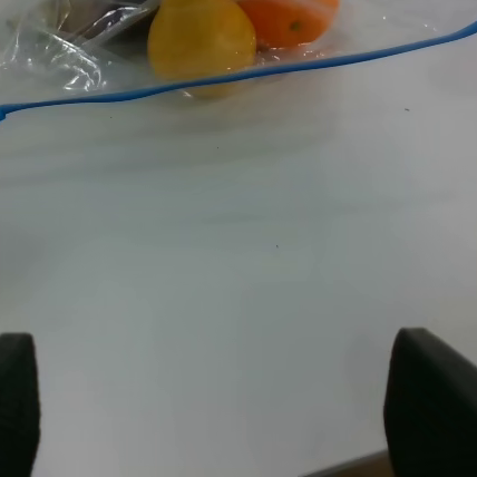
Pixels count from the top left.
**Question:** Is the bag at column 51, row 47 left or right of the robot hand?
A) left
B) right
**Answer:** A) left

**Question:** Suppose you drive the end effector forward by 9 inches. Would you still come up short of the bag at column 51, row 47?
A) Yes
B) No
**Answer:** A) Yes

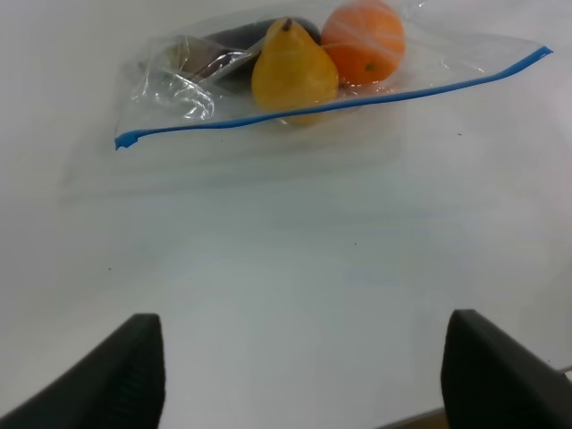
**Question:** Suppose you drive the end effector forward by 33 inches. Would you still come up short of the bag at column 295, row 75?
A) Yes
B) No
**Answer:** B) No

